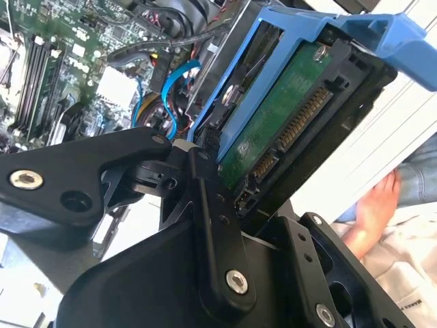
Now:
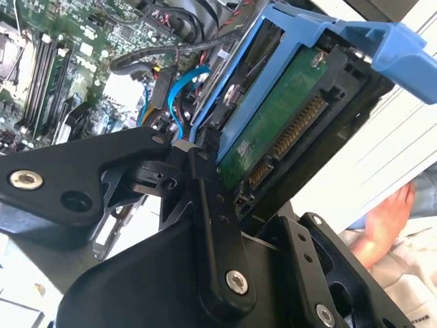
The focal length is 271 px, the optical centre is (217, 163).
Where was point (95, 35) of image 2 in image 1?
[87, 37]
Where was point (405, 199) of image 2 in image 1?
[392, 188]
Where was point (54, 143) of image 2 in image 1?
[50, 143]
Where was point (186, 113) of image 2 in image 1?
[180, 109]
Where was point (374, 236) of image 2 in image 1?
[364, 225]
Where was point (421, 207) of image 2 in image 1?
[408, 196]
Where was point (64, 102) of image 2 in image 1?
[57, 103]
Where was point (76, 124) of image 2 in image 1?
[71, 123]
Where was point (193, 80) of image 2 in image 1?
[184, 75]
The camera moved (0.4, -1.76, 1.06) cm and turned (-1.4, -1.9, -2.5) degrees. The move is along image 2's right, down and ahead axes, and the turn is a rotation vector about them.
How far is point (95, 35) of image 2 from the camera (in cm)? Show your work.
Match in image 1: (87, 37)
Lens distortion: small
With the camera's turn undone = (87, 37) rotated by (1.4, 1.9, 2.5) degrees = (102, 25)
Parallax in y = 25 - 35 = -10 px
Pixels from centre = 25 - 163 = -138 px
Depth = (focal length * move down - pixels from centre * move ahead) / parallax = (271 * (-1.76) - (-138) * 1.06) / (-10) = (-476.96 - (-146.28)) / (-10) = -330.68 / (-10) = 33.1 cm
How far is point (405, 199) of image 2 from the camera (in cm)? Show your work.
Match in image 1: (392, 188)
Lens distortion: small
With the camera's turn undone = (392, 188) rotated by (1.4, 1.9, 2.5) degrees = (403, 190)
Parallax in y = 190 - 199 = -9 px, too small to triangulate
Depth ~ 59.3 cm
